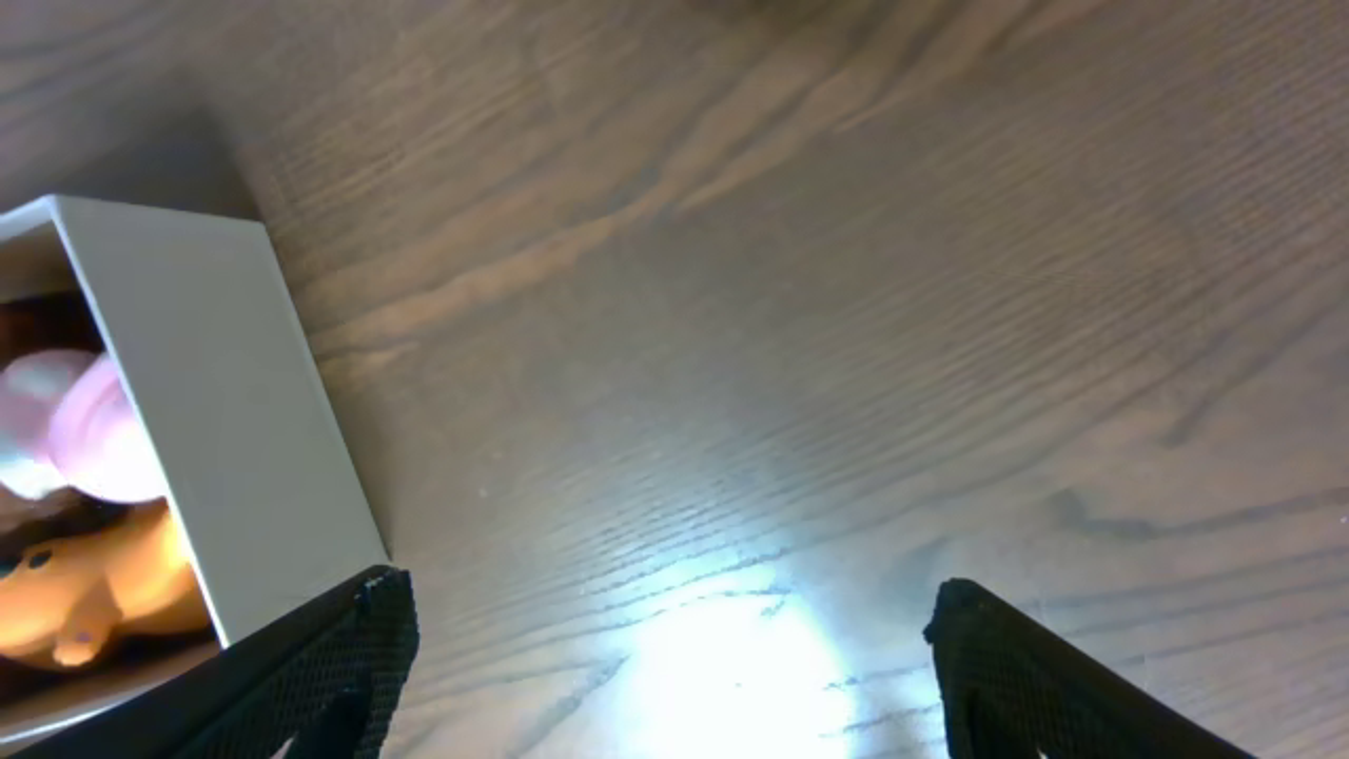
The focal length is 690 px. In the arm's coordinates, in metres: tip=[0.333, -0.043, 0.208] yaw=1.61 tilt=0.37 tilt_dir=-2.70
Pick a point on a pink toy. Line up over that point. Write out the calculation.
Pink toy: pixel (76, 445)
Going straight down, the gripper lands at: (744, 413)
Error right in the picture ≈ -0.246 m
Error up in the picture ≈ -0.007 m
Picture right, in the arm's axes = (cos(yaw), sin(yaw)) = (cos(1.61), sin(1.61)) = (-0.039, 0.999)
Picture up, in the arm's axes = (-sin(yaw), cos(yaw)) = (-0.999, -0.039)
Move = error right × picture right + error up × picture up = -0.246 × (-0.039, 0.999) + (-0.007) × (-0.999, -0.039) = (0.017, -0.245) m
Target = tip + move = (0.333, -0.043) + (0.017, -0.245) = (0.350, -0.288) m
Length of the move = √(0.017² + (-0.245)²) = 0.246 m
Lined up before moving (within 0.02 m)? 0.246 ≥ 0.02, so no
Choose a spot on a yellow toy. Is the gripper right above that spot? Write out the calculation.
Yellow toy: pixel (100, 587)
Going straight down, the gripper lands at: (744, 413)
Error right in the picture ≈ -0.276 m
Error up in the picture ≈ -0.076 m
Picture right, in the arm's axes = (cos(yaw), sin(yaw)) = (cos(1.61), sin(1.61)) = (-0.039, 0.999)
Picture up, in the arm's axes = (-sin(yaw), cos(yaw)) = (-0.999, -0.039)
Move = error right × picture right + error up × picture up = -0.276 × (-0.039, 0.999) + (-0.076) × (-0.999, -0.039) = (0.087, -0.273) m
Target = tip + move = (0.333, -0.043) + (0.087, -0.273) = (0.420, -0.316) m
Length of the move = √(0.087² + (-0.273)²) = 0.287 m
Lined up (within 0.02 m)? 0.287 ≥ 0.02, so no
